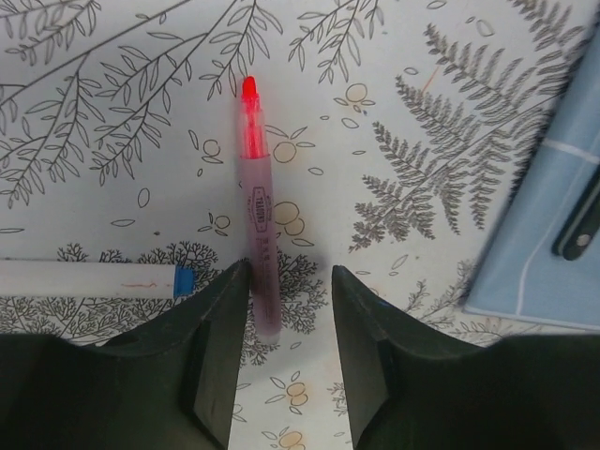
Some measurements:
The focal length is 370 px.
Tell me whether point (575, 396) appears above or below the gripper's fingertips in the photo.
below
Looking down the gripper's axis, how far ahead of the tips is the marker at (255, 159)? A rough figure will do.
about 2 centimetres
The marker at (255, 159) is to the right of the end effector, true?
no
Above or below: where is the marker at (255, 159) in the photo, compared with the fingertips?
above
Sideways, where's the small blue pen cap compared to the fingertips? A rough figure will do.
left: 4 centimetres
